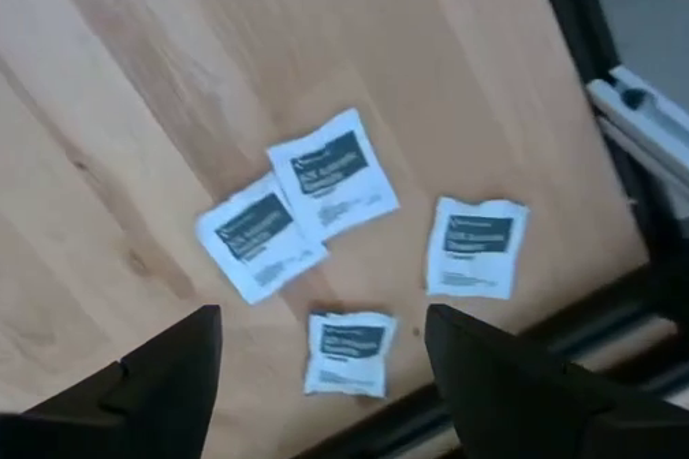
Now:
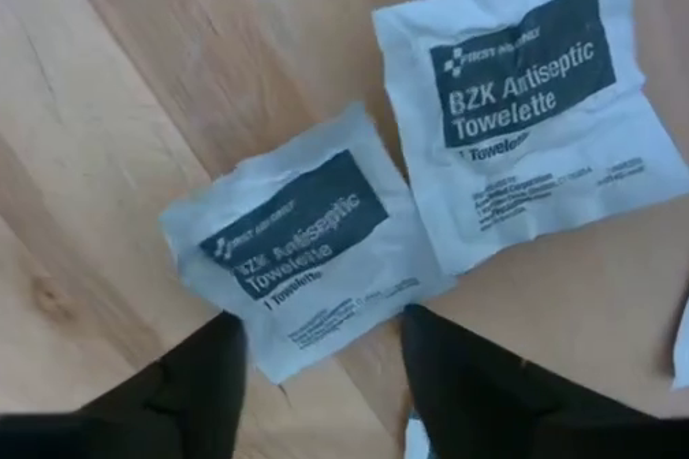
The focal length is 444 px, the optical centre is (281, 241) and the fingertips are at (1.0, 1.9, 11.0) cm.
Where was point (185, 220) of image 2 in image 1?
[206, 221]
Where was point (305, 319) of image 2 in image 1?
[261, 270]
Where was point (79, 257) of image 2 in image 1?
[155, 242]
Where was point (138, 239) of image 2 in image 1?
[184, 231]
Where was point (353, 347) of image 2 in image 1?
[284, 285]
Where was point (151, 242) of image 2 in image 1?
[189, 232]
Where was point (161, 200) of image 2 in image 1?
[195, 212]
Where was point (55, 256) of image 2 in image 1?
[143, 242]
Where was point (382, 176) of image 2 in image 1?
[285, 204]
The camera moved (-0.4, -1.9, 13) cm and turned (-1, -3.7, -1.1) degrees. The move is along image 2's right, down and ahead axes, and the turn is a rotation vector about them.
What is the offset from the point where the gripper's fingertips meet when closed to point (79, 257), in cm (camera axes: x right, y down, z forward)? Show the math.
In image 1: (155, 242)
Lens distortion: small
With the camera's turn undone = (155, 242) rotated by (1, 3.7, 1.1) degrees = (186, 232)
Disparity in x = 186 - 79 = 107 px
Pixels from centre = 186 - 281 = -95 px
Depth = (focal length * move right - pixels from centre * move ahead) / disparity = (444 * (-0.4) - (-95) * 13) / 107 = (-177.6 - (-1235)) / 107 = 1057.4 / 107 = 9.9 cm
Right of the camera = (x - centre x) * depth / focal length = (79 - 281) * 9.9 / 444 = -4.5 cm
Down from the camera = (y - centre y) * depth / focal length = (257 - 241) * 9.9 / 444 = 0.4 cm
Offset = (right, down, depth) - fingertips = (-4.5, 0.4, 9.9) - (1.0, 1.9, 11.0) = (-5.5, -1.5, -1.1) cm
Would the fingertips close on that exact spot? no
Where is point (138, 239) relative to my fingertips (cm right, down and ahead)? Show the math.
In image 1: (184, 231)
Lens distortion: small
With the camera's turn undone = (184, 231) rotated by (1, 3.7, 1.1) degrees = (214, 222)
Disparity in x = 214 - 138 = 76 px
Pixels from centre = 214 - 281 = -67 px
Depth = (focal length * move right - pixels from centre * move ahead) / disparity = (444 * (-0.4) - (-67) * 13) / 76 = (-177.6 - (-871)) / 76 = 693.4 / 76 = 9.1 cm
Right of the camera = (x - centre x) * depth / focal length = (138 - 281) * 9.1 / 444 = -2.9 cm
Down from the camera = (y - centre y) * depth / focal length = (239 - 241) * 9.1 / 444 = 0.0 cm
Offset = (right, down, depth) - fingertips = (-2.9, 0.0, 9.1) - (1.0, 1.9, 11.0) = (-3.9, -1.9, -1.9) cm
Would the fingertips close on that exact spot? no
